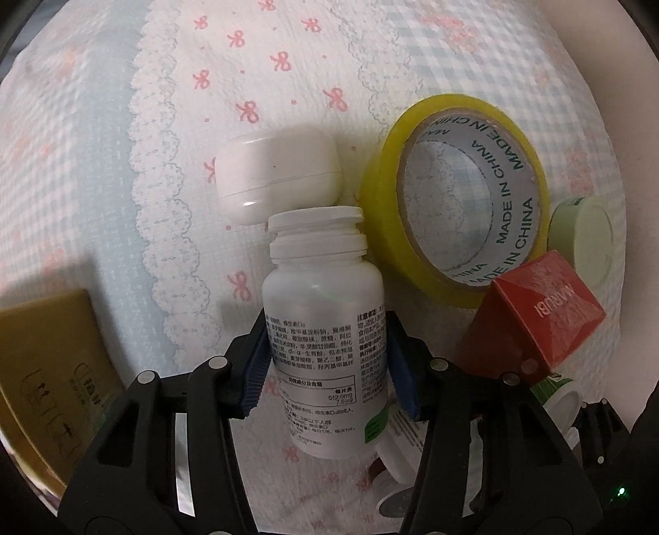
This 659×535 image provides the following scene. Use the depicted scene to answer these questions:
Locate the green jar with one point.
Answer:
(584, 238)

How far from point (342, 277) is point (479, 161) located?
106 mm

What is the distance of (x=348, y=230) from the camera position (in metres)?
0.09

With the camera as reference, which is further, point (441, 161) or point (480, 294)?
point (441, 161)

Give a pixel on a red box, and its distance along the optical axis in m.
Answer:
(535,312), 0.063 m

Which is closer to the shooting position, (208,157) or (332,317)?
(332,317)

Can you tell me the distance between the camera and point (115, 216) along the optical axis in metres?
0.10

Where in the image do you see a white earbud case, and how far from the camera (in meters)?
(278, 176), 0.091 meters

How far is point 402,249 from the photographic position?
8.6 cm

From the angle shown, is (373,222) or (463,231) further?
(463,231)

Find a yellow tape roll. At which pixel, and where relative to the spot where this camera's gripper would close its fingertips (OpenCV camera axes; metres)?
(453, 197), offset (0.067, -0.065, -0.008)

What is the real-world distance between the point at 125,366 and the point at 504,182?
243 mm

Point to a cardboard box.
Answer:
(45, 370)

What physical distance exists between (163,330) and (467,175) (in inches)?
7.36

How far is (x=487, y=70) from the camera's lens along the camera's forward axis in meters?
0.12

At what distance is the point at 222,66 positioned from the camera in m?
0.11

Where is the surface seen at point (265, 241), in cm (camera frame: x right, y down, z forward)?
(-2.9, -0.6, 11.5)

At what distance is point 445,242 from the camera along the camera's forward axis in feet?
0.40

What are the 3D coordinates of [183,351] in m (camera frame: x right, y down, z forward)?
(-0.077, 0.051, 0.111)

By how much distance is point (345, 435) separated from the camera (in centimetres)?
7.8

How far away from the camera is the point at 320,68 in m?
0.11

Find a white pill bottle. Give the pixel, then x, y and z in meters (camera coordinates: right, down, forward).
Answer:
[325, 329], at (-0.001, 0.024, 0.079)

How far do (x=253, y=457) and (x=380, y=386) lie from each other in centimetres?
10.3
